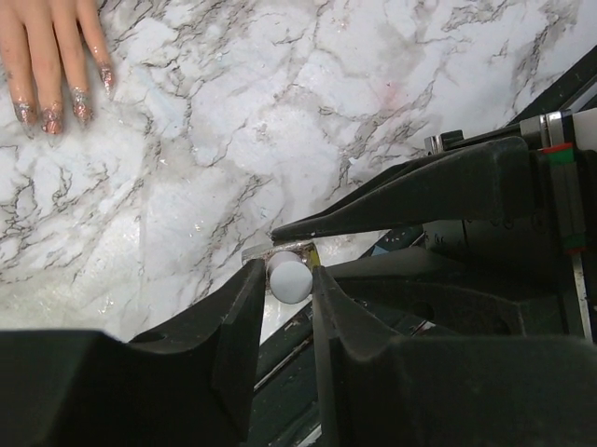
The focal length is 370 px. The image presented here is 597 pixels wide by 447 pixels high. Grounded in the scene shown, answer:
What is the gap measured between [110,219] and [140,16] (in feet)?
0.556

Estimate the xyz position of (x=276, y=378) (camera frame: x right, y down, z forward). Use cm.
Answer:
(-2.2, 13.5, 32.6)

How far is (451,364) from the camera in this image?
0.032 metres

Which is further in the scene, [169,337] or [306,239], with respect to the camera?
[306,239]

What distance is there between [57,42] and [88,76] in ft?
0.094

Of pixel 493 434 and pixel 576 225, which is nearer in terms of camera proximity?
pixel 493 434

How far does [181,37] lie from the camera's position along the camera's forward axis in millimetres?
305

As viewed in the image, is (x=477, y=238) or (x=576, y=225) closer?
(x=576, y=225)

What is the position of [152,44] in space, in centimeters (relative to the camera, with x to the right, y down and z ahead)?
(-12.3, -15.3, 30.0)

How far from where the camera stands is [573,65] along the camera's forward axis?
38.4 centimetres

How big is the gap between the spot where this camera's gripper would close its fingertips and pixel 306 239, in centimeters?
3.0

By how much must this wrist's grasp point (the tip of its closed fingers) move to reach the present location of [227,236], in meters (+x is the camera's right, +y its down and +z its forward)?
(-0.057, -0.012, 0.164)

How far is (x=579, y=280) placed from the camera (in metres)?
0.101

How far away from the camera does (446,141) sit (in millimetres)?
174

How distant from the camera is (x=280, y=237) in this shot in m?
0.180

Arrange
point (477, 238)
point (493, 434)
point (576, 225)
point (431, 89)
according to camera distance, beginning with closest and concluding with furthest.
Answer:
point (493, 434) < point (576, 225) < point (477, 238) < point (431, 89)

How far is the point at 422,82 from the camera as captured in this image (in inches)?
13.75

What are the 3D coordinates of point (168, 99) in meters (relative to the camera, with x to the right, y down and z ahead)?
(-0.111, -0.108, 0.303)

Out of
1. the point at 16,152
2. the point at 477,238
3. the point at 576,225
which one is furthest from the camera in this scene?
the point at 16,152

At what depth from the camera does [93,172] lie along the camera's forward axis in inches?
11.49

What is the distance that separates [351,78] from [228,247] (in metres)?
0.190

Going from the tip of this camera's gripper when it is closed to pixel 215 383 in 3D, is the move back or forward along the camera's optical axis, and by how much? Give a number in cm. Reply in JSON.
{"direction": "back", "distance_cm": 7.5}

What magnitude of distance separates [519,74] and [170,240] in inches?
14.93

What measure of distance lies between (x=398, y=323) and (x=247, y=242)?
162 millimetres

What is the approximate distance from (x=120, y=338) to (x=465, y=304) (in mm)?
277

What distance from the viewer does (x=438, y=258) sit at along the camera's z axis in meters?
0.161

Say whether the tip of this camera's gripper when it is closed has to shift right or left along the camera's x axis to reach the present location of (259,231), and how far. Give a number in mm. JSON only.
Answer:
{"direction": "left", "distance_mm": 29}
